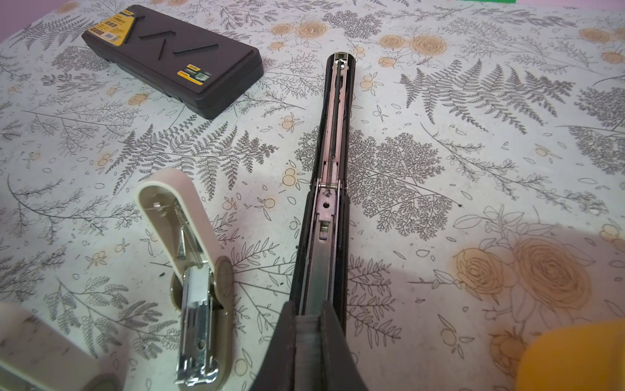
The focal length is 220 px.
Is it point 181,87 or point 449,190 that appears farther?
point 181,87

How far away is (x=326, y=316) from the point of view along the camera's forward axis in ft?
0.267

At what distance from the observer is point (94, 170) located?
204 mm

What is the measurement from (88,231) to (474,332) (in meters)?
0.276

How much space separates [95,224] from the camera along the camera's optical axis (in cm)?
17.6

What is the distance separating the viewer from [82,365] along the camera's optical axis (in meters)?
0.107

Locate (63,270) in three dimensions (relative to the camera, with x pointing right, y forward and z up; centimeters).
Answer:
(-17.9, 15.9, -5.5)

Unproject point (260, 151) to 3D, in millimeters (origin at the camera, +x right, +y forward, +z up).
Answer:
(-43, 198, 33)

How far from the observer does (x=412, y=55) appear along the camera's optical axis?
24.9cm

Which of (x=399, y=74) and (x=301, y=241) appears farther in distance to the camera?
(x=399, y=74)

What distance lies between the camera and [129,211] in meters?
0.179

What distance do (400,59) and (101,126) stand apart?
1.094ft

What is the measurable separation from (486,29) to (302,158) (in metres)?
0.277

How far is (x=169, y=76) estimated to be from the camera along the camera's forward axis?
0.221m

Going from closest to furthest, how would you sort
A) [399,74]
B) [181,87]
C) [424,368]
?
[424,368], [181,87], [399,74]

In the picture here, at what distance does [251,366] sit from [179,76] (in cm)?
24.3

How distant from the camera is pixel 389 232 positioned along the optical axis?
153mm

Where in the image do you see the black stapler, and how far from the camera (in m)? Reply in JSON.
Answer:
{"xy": [332, 135], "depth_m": 0.163}
